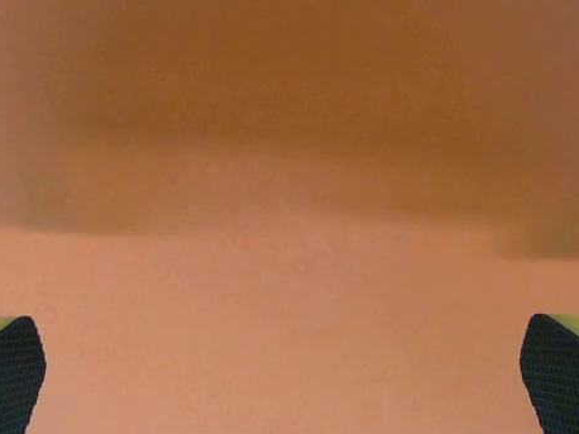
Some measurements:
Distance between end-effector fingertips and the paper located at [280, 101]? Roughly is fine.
around 5 centimeters
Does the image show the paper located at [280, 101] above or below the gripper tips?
above
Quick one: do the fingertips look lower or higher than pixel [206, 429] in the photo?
higher
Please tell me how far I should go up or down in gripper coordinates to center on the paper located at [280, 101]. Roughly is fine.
4 centimeters up
